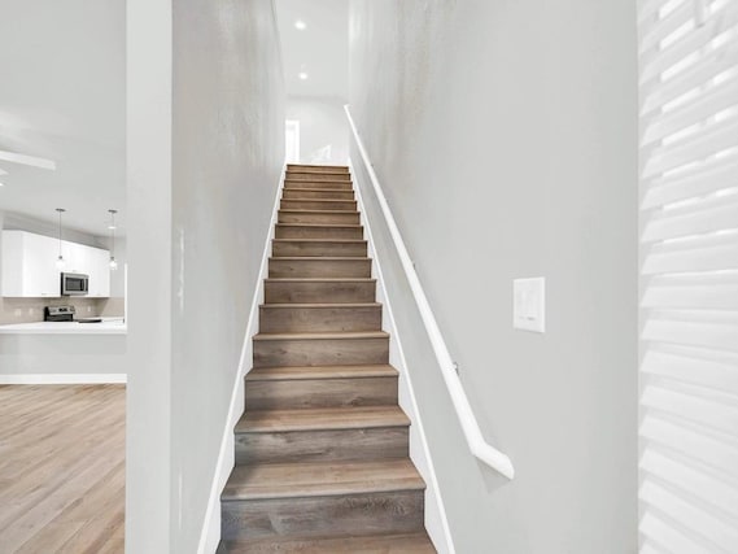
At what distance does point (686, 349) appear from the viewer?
0.57 metres

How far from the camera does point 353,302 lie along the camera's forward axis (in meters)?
2.75

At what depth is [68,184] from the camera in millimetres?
4638

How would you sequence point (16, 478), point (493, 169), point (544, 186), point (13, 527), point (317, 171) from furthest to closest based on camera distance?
point (317, 171) → point (16, 478) → point (13, 527) → point (493, 169) → point (544, 186)

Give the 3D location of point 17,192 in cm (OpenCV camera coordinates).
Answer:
(-442, -106, 486)

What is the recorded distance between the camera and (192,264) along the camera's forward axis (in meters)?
1.19

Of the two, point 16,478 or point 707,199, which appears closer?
point 707,199

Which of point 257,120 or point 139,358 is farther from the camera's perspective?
point 257,120

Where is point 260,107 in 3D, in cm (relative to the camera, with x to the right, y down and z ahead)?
(-74, -115, 269)

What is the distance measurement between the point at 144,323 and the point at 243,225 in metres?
1.14

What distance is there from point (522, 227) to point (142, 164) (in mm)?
953

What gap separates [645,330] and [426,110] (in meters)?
1.34

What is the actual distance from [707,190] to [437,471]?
4.40 feet

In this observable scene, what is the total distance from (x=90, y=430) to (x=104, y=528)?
76.5 inches

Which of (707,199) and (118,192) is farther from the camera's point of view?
(118,192)

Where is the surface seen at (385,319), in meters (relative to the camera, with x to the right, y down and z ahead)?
(0.10, 0.26, 2.48)

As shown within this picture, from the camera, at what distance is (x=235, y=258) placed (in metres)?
1.84

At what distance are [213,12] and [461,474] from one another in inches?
72.1

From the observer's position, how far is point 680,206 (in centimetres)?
59

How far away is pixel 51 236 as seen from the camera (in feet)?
22.5

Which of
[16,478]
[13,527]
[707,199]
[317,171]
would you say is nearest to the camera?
[707,199]

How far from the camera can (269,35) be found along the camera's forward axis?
3.06 meters

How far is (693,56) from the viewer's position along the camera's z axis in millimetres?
572
